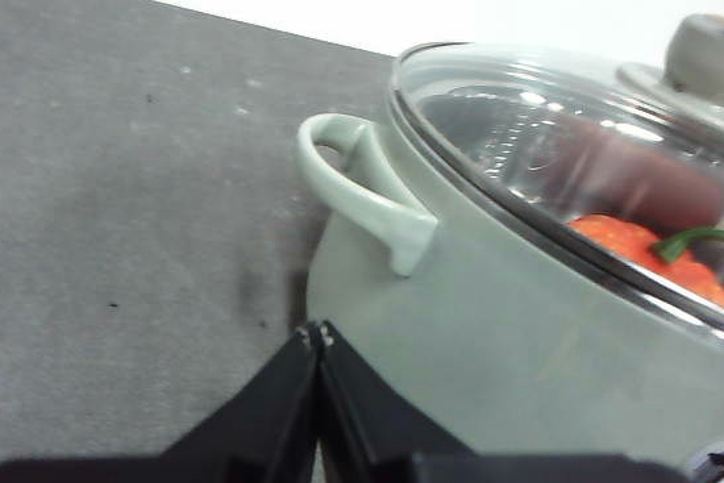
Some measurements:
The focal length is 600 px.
Is the arm lined up on the steamer @ (504,325), give or take 4 cm?
(A) Yes (B) No
Answer:
(B) No
Where is the orange-red pumpkin @ (635,245) left-right relative to the gripper fingers, and how far?
(A) right: 14 cm (B) left: 14 cm
Answer:
(A) right: 14 cm
how much further does the gripper need to advance to be level with the steamer @ (504,325)
(A) 13 cm (B) 4 cm (C) 7 cm (D) 2 cm
Answer:
(B) 4 cm
How far forward must the end effector still travel before its fingertips come level with the orange-red pumpkin @ (635,245)?
(A) 8 cm (B) 13 cm
Answer:
(B) 13 cm
